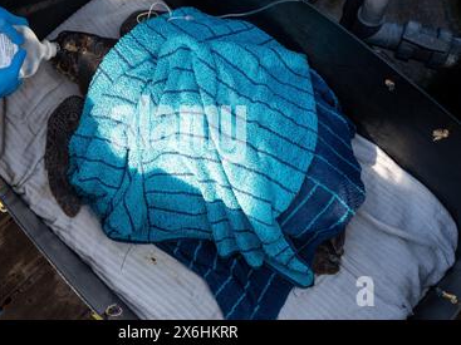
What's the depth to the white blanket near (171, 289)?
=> 1.65m
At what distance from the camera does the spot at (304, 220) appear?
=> 1.60m
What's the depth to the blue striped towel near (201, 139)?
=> 1.60m
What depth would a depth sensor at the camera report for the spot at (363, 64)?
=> 1.66m
